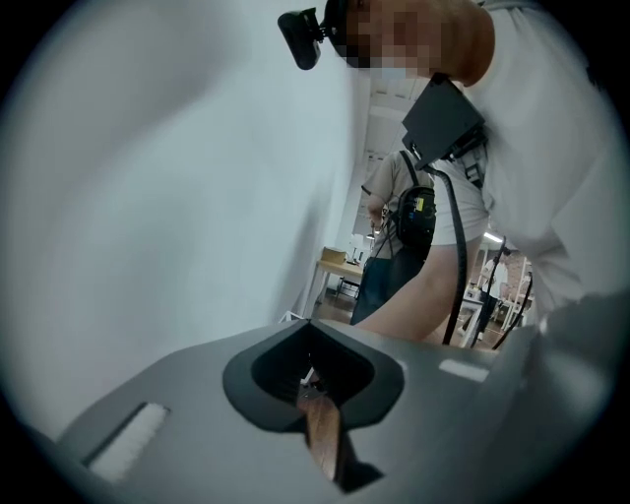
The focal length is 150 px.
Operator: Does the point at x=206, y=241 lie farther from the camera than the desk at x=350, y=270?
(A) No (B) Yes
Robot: (A) No
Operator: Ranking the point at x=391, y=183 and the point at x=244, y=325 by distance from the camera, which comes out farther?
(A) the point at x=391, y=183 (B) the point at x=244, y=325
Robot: (A) the point at x=391, y=183
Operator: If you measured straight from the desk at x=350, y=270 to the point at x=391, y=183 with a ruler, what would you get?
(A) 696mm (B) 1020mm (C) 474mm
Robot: (A) 696mm
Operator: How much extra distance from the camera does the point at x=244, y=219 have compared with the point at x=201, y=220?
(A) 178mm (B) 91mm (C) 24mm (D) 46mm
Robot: (B) 91mm
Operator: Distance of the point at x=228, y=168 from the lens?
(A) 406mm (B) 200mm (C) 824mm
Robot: (B) 200mm
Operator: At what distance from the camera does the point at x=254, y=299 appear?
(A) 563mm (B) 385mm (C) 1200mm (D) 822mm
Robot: (B) 385mm
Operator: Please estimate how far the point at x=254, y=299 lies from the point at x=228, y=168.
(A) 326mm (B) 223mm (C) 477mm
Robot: (A) 326mm
